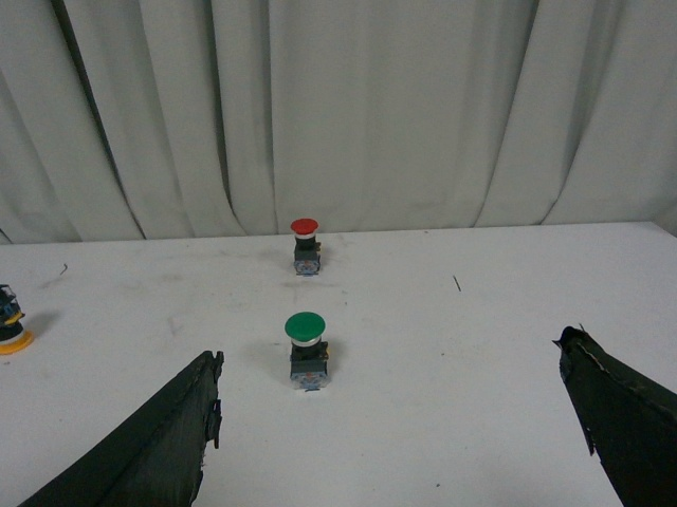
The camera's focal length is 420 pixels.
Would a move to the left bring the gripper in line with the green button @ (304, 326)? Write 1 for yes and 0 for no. 1
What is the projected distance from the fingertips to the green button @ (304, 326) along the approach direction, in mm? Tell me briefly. That'd be 241 mm.
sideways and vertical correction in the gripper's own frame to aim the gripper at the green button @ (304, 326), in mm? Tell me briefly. You'd move 42 mm to the left and 190 mm down.
